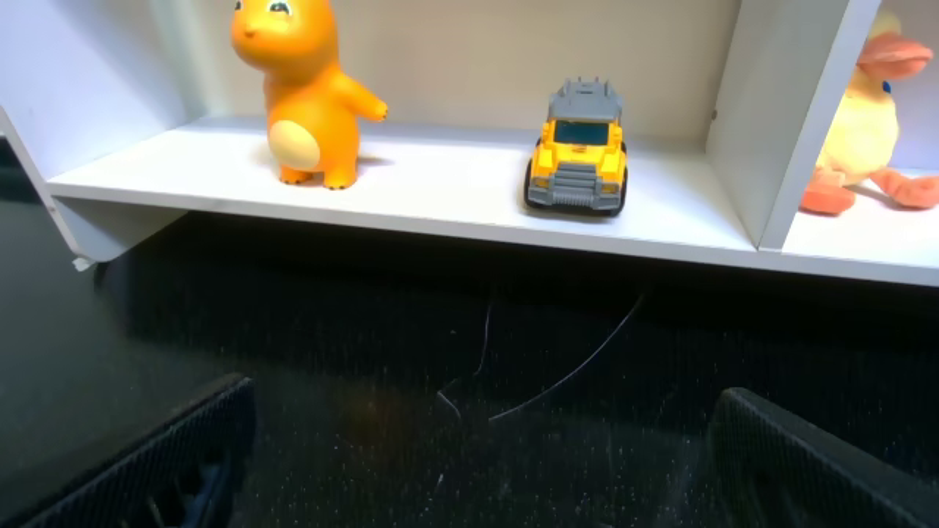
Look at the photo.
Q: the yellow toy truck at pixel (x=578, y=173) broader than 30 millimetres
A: yes
